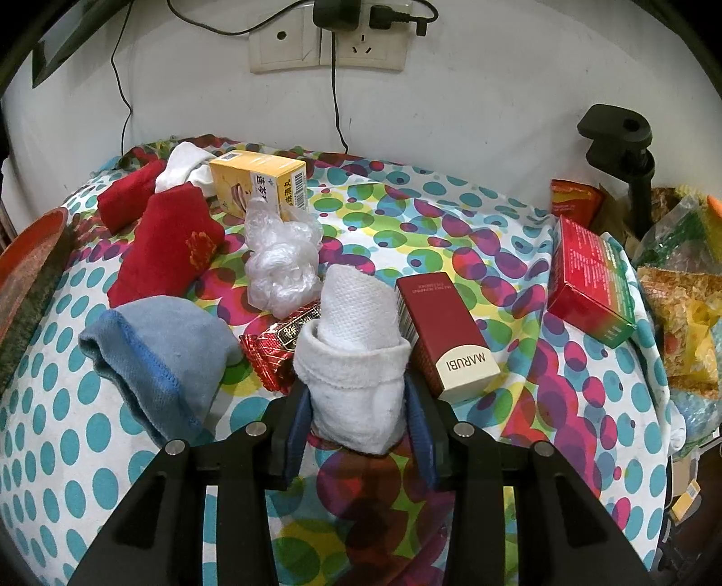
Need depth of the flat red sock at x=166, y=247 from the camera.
13.2 centimeters
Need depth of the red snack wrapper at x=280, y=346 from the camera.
11.8 centimeters
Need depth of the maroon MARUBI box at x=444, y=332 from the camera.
11.5 centimeters
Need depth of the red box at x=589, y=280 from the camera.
14.5 centimeters
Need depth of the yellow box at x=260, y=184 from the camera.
16.9 centimeters
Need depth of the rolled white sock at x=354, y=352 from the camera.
9.1 centimeters
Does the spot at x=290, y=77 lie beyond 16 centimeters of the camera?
yes
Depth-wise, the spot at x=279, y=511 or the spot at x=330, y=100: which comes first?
the spot at x=279, y=511
